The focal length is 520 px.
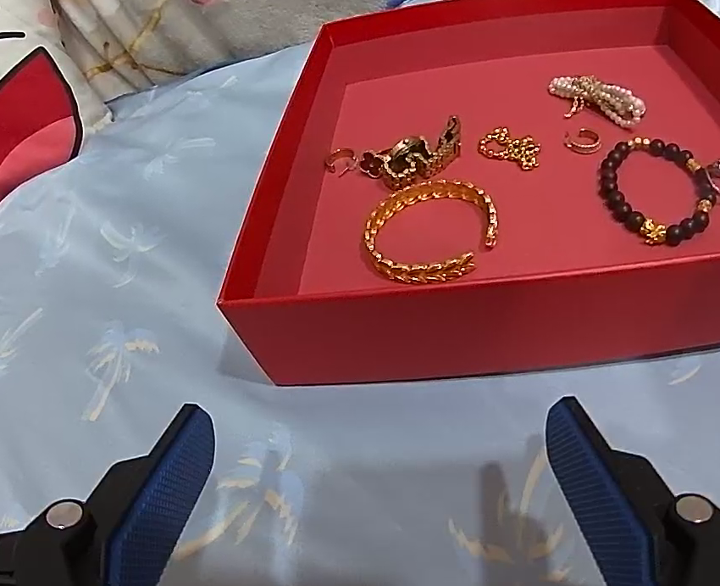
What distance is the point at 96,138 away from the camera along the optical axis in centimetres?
38.0

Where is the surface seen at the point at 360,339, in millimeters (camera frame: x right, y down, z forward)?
(0, 15, 162)

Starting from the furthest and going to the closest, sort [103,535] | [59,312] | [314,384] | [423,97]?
[423,97] > [59,312] > [314,384] > [103,535]

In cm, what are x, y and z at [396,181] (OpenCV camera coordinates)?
(1.7, -5.3, 24.5)

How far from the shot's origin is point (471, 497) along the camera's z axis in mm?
145

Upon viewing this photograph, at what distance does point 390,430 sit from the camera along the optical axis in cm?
16.8

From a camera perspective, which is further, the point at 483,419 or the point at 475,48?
the point at 475,48

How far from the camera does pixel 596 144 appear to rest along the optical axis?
0.23 meters

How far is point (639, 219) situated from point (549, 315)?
0.09 metres

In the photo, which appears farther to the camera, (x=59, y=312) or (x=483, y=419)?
(x=59, y=312)

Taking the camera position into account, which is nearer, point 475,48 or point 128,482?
point 128,482

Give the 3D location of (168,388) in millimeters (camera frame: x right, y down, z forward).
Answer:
(-78, 39, 199)

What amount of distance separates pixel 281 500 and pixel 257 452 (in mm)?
22

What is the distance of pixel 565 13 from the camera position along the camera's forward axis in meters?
0.28

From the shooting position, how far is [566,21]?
0.943 ft

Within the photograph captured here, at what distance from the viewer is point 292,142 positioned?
0.24 meters

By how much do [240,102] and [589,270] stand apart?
296 millimetres

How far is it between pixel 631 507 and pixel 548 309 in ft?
0.26

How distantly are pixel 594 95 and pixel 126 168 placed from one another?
0.29 metres

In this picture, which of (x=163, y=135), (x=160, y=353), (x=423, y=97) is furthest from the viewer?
(x=163, y=135)

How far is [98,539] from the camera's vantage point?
67 millimetres

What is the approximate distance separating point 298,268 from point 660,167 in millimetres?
178

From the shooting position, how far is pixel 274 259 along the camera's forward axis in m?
0.20
